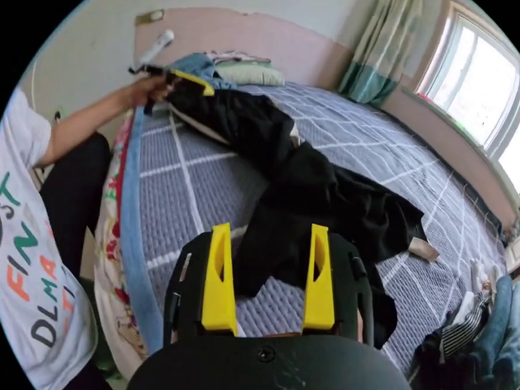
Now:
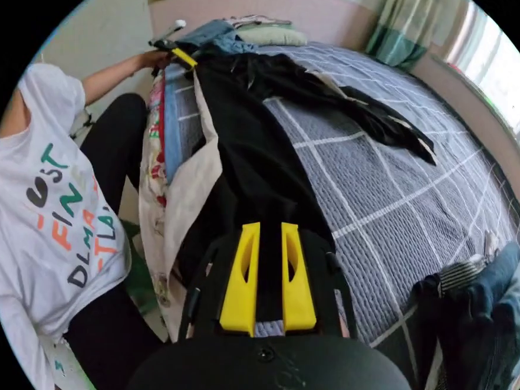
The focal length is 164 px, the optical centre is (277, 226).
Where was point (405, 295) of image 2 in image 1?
[408, 363]
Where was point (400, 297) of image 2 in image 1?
[403, 367]
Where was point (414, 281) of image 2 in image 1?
[416, 346]
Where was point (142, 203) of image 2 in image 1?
[101, 288]
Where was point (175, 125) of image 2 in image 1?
[137, 183]
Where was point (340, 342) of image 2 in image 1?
on the gripper
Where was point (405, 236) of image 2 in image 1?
[404, 304]
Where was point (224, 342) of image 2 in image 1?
on the gripper
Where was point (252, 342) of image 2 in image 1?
on the gripper
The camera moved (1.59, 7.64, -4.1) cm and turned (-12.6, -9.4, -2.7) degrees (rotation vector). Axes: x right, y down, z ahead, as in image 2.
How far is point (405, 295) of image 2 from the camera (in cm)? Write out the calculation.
In image 1: (408, 363)
Lens distortion: too large to triangulate
Estimated depth: about 19.7 cm
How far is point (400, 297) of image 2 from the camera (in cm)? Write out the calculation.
In image 1: (403, 367)
Lens distortion: too large to triangulate
Estimated depth: about 19.6 cm
